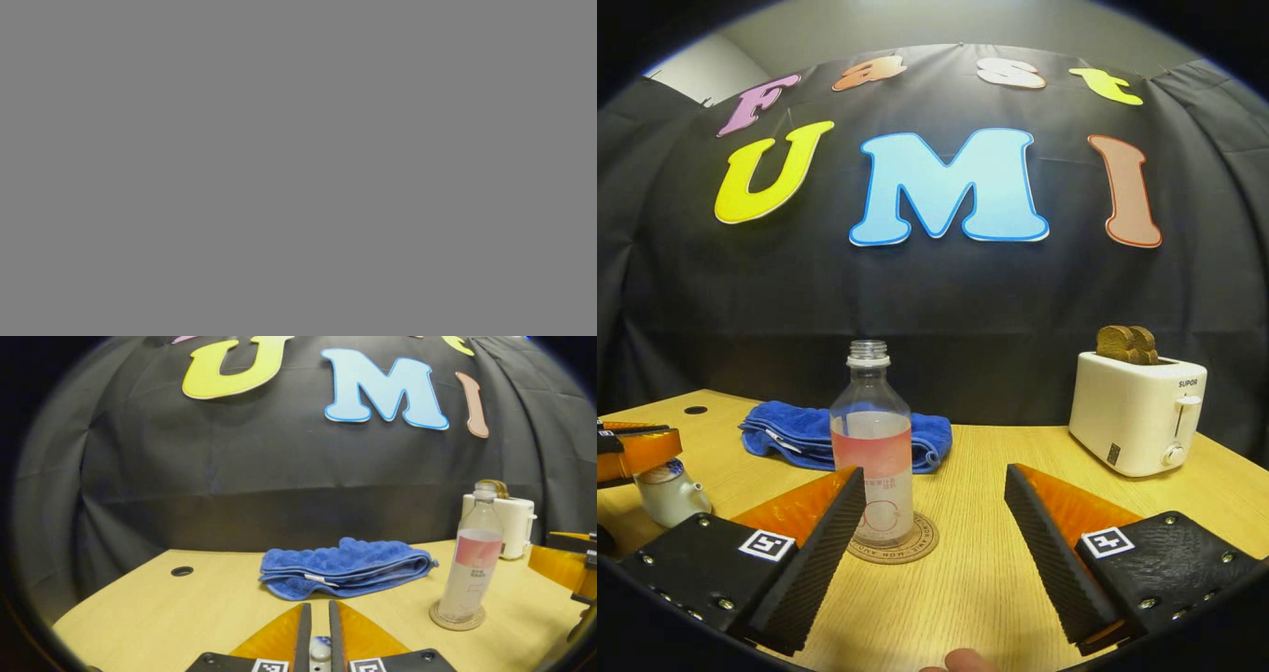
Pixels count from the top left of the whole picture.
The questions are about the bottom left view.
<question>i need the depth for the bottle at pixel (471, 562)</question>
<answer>About 0.157m</answer>
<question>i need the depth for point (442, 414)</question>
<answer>About 0.441m</answer>
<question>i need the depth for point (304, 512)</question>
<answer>About 0.515m</answer>
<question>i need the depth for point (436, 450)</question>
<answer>About 0.468m</answer>
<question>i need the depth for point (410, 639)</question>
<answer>About 0.169m</answer>
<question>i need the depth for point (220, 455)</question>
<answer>About 0.500m</answer>
